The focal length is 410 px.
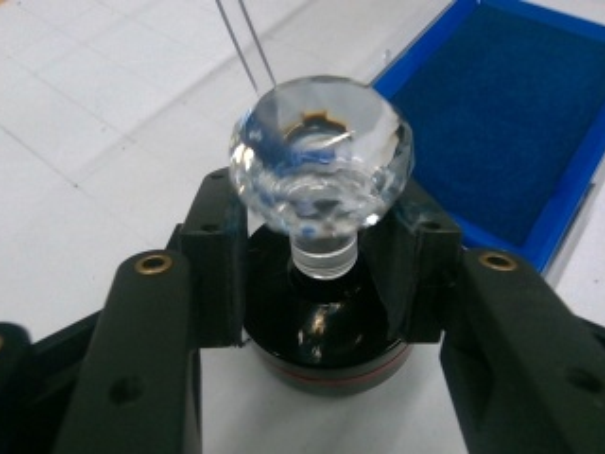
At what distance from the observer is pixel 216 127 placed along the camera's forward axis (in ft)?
0.58

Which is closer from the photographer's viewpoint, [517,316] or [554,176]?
[517,316]

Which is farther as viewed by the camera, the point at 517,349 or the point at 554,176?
the point at 554,176

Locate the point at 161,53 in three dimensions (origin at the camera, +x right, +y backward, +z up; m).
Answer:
(-0.072, -0.205, 0.088)

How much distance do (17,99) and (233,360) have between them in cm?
16.7

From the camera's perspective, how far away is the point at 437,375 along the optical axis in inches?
4.76

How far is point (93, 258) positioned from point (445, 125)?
0.449 feet

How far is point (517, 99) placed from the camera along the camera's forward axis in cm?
16.1

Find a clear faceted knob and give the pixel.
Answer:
[320,157]

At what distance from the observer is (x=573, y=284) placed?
13.6cm

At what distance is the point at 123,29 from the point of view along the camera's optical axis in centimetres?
21.7

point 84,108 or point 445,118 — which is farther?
point 84,108

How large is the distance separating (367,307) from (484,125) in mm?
95

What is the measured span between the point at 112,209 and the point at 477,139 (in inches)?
5.44

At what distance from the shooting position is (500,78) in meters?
0.17

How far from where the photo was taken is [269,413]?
11.6cm

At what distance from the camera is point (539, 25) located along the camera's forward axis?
7.30 inches

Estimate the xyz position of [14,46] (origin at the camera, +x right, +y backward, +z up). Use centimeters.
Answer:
(-15.5, -21.2, 9.7)
